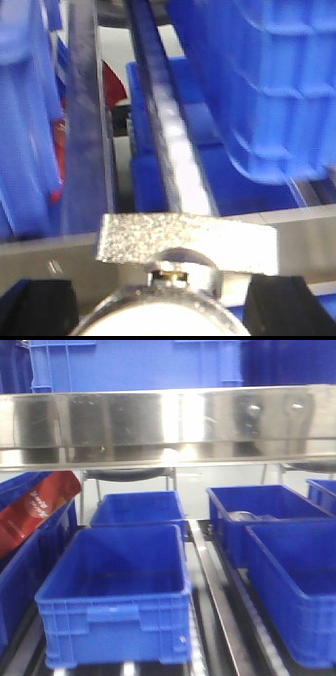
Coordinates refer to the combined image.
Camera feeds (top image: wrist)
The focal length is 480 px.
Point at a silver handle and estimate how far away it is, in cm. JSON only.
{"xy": [188, 242], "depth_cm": 18.5}
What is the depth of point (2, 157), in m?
0.328
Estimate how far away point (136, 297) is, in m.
0.104
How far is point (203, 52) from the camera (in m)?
0.523
